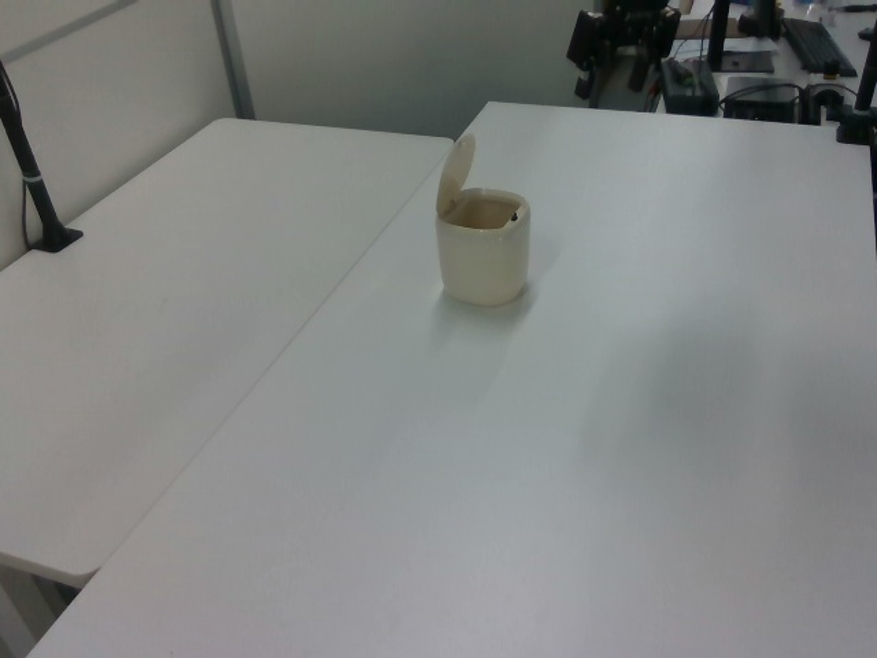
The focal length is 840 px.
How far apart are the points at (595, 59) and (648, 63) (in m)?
0.089
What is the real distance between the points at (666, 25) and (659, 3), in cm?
7.0
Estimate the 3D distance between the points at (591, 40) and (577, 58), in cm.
2.8
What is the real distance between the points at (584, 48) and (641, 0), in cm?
8.1
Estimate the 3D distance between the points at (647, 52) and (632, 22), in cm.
5.1
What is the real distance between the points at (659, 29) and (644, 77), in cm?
5.9
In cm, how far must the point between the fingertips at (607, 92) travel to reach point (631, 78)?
4.2
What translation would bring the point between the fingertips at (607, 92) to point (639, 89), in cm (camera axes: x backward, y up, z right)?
-0.8, 0.6, 4.2
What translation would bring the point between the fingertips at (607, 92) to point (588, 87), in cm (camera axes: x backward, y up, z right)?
3.8, -0.4, -3.1
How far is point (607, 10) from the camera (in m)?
0.979
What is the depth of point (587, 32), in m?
0.972
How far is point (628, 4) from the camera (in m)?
0.958
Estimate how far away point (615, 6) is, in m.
0.968
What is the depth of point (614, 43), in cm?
99.3
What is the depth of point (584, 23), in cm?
97.4
